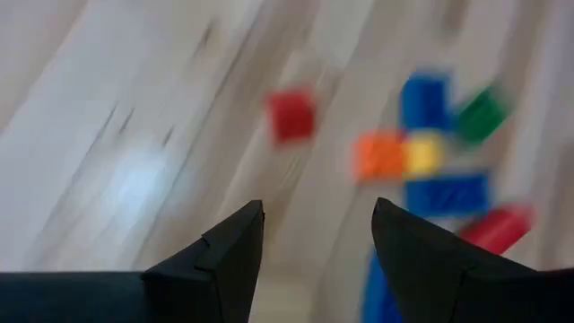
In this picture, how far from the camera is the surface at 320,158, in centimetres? about 21.6 cm
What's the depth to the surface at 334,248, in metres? about 0.212 m
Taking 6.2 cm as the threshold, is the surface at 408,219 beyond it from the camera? yes
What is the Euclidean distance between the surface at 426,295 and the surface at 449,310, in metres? about 0.009 m
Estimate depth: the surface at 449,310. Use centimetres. about 6.3 cm
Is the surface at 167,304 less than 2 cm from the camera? no
